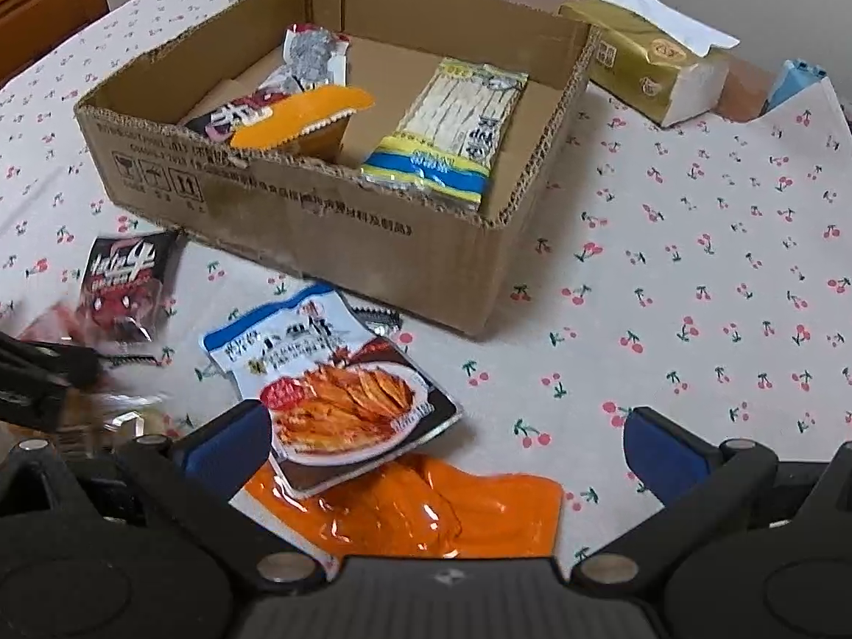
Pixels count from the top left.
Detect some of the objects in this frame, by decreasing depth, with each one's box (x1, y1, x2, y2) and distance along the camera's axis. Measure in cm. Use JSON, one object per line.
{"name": "yellow and blue snack bag", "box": [361, 58, 528, 210], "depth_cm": 31.2}
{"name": "dark red snack packet", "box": [186, 90, 287, 143], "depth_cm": 31.0}
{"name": "orange food packet", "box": [230, 85, 374, 159], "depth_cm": 25.5}
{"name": "dark red snack packet", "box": [79, 232, 178, 342], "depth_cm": 25.1}
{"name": "white and black food packet", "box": [202, 284, 461, 497], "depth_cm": 21.2}
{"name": "orange snack bag", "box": [246, 455, 563, 559], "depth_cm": 19.5}

